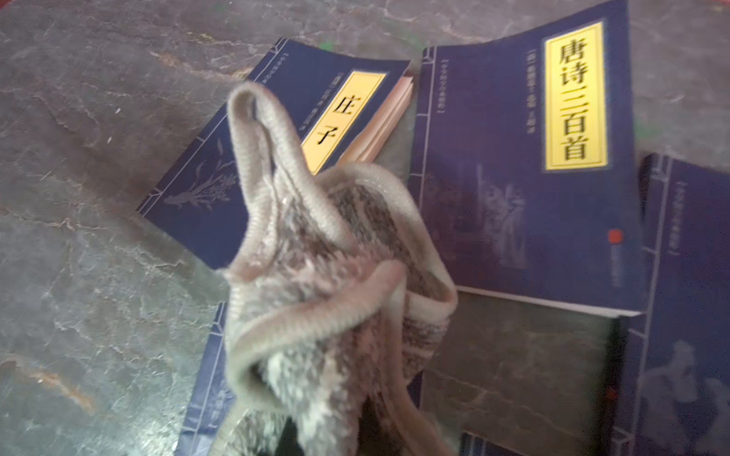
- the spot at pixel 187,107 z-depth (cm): 25.8
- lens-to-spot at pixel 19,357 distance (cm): 18.7
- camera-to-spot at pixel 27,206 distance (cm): 22.5
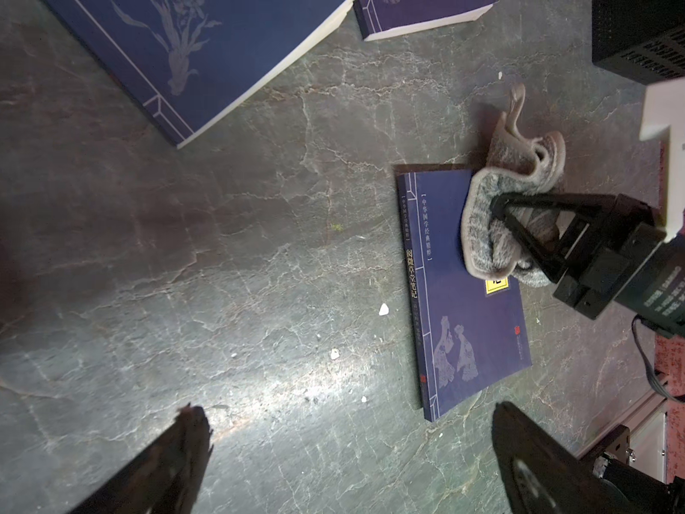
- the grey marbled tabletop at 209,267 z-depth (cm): 16.4
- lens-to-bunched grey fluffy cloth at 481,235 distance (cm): 24.8
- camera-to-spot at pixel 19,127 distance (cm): 12.7
